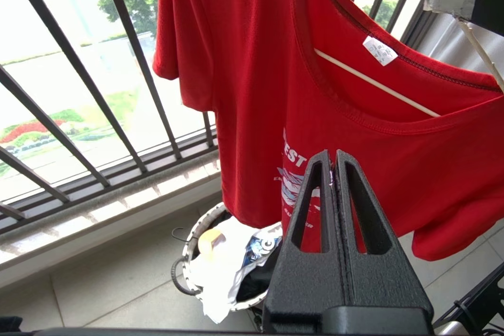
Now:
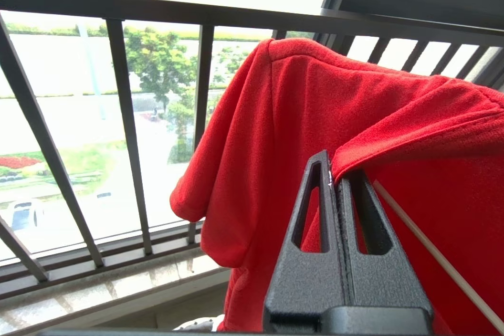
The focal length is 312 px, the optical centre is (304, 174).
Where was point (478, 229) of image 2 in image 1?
[333, 47]
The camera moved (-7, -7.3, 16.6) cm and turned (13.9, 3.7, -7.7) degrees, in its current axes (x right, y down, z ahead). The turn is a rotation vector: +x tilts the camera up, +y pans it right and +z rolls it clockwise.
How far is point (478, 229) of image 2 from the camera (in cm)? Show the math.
Match in image 1: (333, 47)
Lens distortion: small
Corrected for the turn = (333, 47) rotated by (-13.9, -3.7, 7.7) degrees = (322, 132)
Parallax in x = 322 − 478 = -156 px
Pixels from centre = 322 − 304 = 18 px
Depth = (focal length × move right − pixels from centre × move ahead) ÷ parallax = (312 × (-7) − 18 × 16.6) ÷ (-156) = (-2184 − 298.8) ÷ (-156) = -2482.8 ÷ (-156) = 15.9 cm
